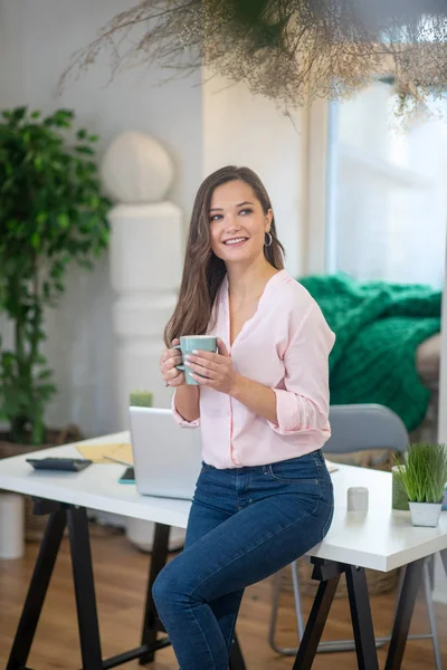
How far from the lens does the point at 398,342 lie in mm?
3914

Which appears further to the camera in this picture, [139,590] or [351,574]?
[139,590]

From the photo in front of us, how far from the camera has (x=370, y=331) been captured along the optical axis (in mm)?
4012

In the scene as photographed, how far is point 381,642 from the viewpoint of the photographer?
3338 mm

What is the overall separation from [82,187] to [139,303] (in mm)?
562

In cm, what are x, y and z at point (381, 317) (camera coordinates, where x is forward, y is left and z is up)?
(415, -64, 7)

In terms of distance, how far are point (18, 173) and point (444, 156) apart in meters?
1.82

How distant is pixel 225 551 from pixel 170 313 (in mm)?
2345

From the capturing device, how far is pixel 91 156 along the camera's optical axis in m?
4.69

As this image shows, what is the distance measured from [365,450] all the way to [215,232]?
56.5 inches

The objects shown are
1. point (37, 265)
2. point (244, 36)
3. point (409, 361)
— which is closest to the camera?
point (244, 36)

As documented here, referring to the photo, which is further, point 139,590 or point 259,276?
point 139,590

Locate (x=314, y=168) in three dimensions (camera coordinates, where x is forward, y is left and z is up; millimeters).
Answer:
(4652, -415, 762)

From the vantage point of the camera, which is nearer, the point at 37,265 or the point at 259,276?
the point at 259,276

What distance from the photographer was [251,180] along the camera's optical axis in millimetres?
2398

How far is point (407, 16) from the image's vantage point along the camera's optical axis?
1.95 m

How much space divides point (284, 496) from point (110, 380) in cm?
271

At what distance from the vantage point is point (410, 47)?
7.33 ft

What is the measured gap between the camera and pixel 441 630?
11.5ft

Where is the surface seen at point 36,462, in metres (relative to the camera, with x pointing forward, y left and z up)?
(2.87, 0.53, -0.36)

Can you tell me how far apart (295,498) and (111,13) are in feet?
9.34

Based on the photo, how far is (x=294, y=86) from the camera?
8.03ft

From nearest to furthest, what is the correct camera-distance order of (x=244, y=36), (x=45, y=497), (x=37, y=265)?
(x=244, y=36) → (x=45, y=497) → (x=37, y=265)
